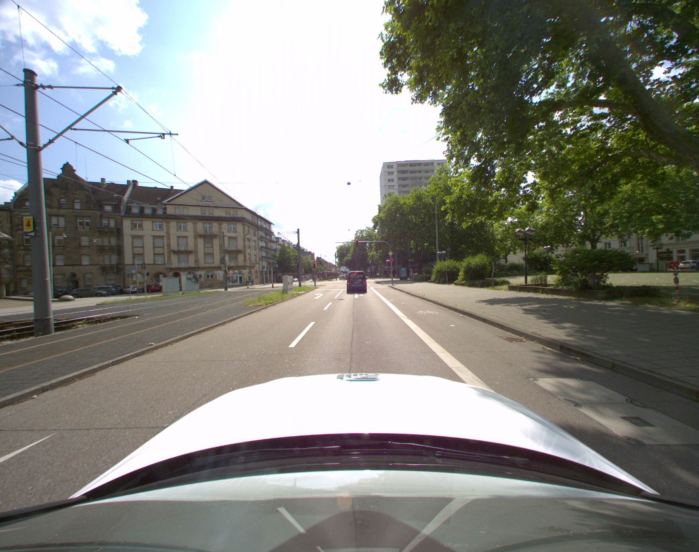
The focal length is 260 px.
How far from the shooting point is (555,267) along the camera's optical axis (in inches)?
461

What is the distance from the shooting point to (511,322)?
721cm

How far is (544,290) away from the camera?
12.6 meters

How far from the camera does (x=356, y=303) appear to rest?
14078mm

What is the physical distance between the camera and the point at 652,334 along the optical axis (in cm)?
527

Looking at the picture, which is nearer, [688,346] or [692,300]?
[688,346]

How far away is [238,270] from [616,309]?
64122 mm

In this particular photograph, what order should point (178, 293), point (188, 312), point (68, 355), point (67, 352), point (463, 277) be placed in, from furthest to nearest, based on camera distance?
point (178, 293), point (463, 277), point (188, 312), point (67, 352), point (68, 355)

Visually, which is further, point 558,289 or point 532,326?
point 558,289

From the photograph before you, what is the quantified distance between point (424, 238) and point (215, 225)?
46.3m

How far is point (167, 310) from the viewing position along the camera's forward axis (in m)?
12.6

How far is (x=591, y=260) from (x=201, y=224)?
66.0 m

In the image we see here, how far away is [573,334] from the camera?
5.60m

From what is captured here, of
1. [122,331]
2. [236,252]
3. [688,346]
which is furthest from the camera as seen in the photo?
[236,252]

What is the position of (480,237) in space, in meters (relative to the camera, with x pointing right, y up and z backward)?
(22.87, 6.65, -47.50)

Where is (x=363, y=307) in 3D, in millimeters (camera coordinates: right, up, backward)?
(408, -1512, -11931)

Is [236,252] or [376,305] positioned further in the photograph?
[236,252]

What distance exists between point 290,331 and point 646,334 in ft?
25.8

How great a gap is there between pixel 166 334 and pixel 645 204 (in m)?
45.6

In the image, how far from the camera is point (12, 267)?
2782 cm

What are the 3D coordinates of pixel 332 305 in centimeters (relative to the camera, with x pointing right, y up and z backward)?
(-111, -154, -1319)

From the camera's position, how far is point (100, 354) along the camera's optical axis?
5027mm

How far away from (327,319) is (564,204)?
2096 inches
